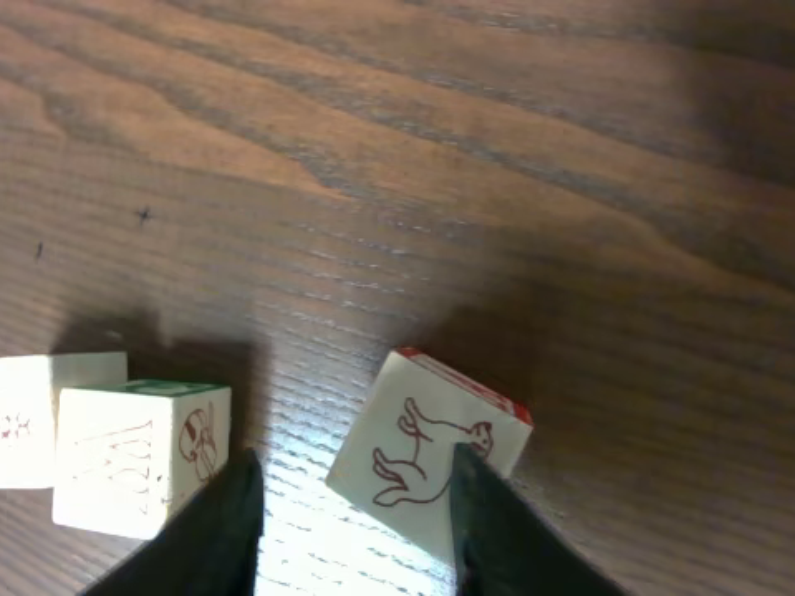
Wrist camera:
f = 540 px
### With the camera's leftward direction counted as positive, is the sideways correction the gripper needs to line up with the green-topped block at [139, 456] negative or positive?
positive

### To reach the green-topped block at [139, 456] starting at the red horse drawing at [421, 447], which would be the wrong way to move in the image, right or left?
right

